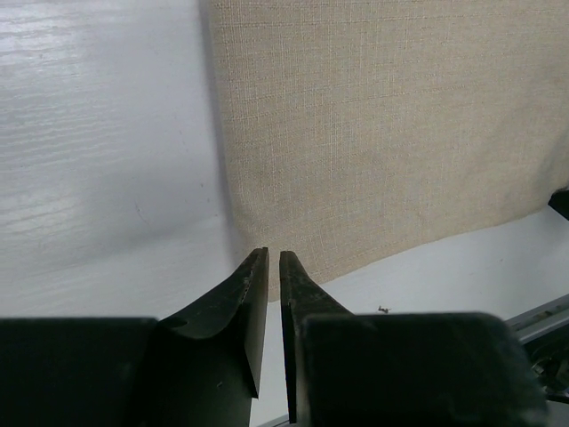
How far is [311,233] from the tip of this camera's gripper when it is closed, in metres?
0.053

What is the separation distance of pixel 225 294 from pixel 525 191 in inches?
10.15

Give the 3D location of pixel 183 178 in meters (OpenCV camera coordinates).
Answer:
(-0.048, -0.019, 0.163)

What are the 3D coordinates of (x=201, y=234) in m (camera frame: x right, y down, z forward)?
(-0.044, 0.008, 0.178)

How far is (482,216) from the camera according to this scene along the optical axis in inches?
9.85

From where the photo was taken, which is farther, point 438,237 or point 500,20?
point 438,237

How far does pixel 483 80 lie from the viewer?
20.2 centimetres

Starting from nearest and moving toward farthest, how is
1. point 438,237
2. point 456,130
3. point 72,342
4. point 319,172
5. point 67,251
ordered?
point 72,342 < point 67,251 < point 319,172 < point 456,130 < point 438,237

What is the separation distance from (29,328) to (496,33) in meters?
0.241

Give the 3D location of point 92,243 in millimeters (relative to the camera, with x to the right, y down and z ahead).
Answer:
(-90, 11, 160)

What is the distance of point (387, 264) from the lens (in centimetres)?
23.7

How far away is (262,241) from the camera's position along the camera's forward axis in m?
0.189

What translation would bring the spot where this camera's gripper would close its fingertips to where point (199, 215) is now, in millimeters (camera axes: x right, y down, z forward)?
(-38, -18, 24)

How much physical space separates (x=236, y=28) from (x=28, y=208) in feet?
0.378

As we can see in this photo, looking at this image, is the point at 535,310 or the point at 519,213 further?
the point at 535,310

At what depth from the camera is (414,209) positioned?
0.223 meters

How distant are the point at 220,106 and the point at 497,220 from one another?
22.1 cm

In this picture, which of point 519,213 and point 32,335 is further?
point 519,213

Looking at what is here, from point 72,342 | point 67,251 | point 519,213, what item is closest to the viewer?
point 72,342

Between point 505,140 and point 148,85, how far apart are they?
8.65 inches

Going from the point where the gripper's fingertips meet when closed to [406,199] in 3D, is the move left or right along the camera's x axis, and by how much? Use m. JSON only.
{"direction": "right", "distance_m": 0.081}

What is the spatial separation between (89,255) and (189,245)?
46 millimetres

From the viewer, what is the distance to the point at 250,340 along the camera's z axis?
91mm

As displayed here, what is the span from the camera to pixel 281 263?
12.2 cm

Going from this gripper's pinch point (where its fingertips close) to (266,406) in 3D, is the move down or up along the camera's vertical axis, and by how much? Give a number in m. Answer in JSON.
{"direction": "down", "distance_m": 0.119}

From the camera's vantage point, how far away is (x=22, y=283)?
0.509ft

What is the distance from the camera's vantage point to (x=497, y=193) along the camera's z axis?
0.246 m
